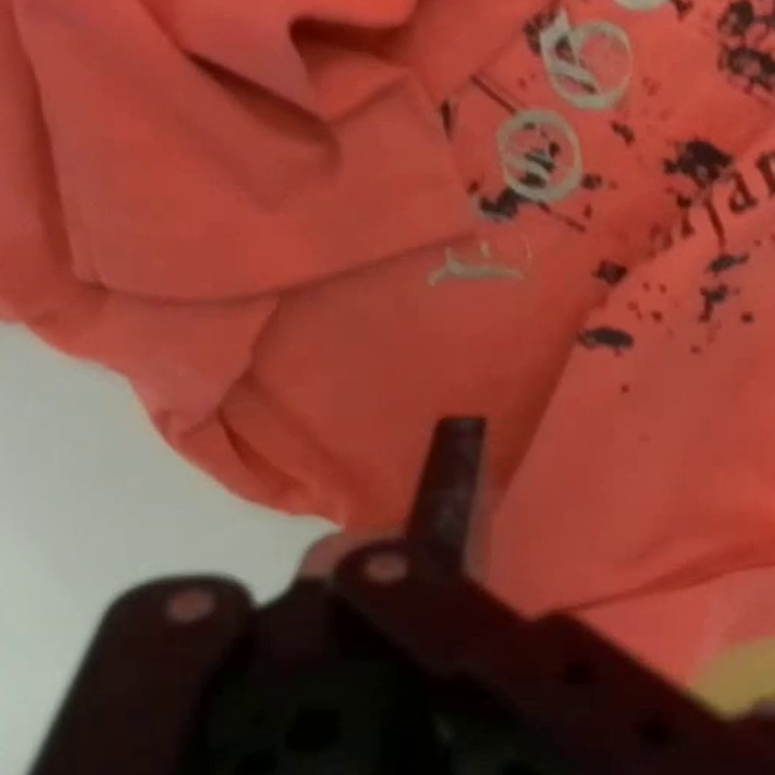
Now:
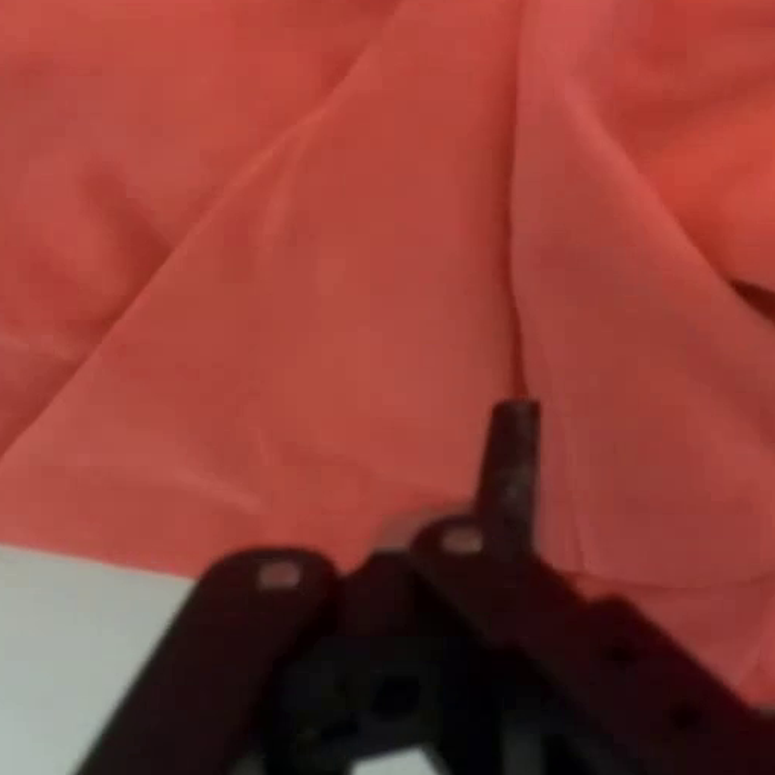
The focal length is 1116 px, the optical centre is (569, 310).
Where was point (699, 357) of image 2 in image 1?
[169, 112]
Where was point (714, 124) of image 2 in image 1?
out of view
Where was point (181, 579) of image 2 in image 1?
out of view
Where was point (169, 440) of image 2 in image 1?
out of view
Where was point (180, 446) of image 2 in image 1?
out of view
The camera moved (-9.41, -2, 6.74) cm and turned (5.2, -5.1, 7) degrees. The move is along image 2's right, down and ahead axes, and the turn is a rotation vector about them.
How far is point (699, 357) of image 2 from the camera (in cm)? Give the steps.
Match in image 1: (169, 112)
Lens distortion: small
Corrected for the turn = (169, 112) rotated by (-5.2, 5.1, -7) degrees = (267, 261)
Shift in x = 267 - 699 = -432 px
Pixels from centre = 267 - 569 = -302 px
Depth = (focal length × move right - pixels from centre × move ahead) / shift = (1116 × (-9.41) - (-302) × 6.74) / (-432) = (-10501.56 - (-2035.48)) / (-432) = -8466.08 / (-432) = 19.6 cm
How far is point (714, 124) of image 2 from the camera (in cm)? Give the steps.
Match in image 1: out of view, so can't triangulate
Depth by eye ≈ 19.0 cm
